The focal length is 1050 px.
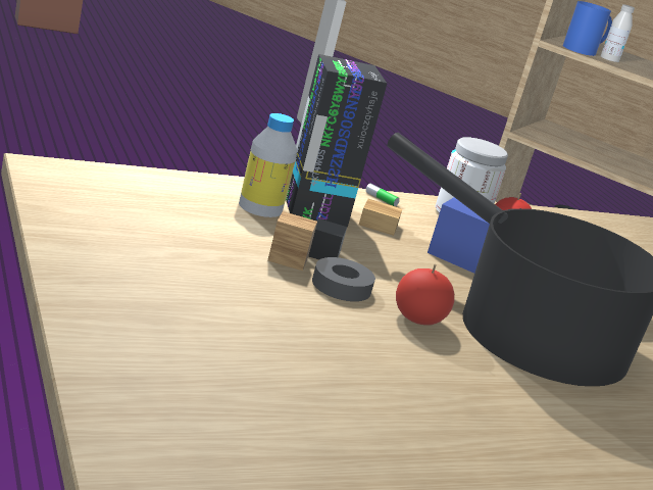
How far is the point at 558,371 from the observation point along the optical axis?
42.88 inches

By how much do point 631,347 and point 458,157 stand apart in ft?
1.363

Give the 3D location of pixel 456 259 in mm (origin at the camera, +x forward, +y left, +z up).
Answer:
(1311, -163, -19)

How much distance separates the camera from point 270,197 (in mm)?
1295

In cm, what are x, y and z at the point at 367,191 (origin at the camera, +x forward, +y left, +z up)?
(146.7, -5.8, 7.5)

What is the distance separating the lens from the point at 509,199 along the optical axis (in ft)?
4.687

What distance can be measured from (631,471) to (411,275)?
11.92 inches

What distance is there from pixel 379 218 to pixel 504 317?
298mm

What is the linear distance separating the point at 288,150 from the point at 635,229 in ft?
2.083

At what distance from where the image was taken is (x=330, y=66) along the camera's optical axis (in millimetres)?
1266

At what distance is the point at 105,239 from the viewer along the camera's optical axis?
3.740 ft

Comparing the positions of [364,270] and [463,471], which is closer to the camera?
[463,471]

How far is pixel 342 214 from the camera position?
1.331m

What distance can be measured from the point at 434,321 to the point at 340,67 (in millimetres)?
350

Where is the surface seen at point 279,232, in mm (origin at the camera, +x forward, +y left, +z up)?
(1176, 53, 14)

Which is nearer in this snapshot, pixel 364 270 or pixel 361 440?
pixel 361 440

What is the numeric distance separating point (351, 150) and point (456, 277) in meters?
0.203

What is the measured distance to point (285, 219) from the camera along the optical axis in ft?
3.869

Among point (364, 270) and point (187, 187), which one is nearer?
point (364, 270)

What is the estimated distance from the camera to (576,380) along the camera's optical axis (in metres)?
1.094

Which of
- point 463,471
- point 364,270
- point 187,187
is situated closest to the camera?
point 463,471

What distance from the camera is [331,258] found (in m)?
1.191

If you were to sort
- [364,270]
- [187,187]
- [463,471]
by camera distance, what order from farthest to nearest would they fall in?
[187,187] → [364,270] → [463,471]
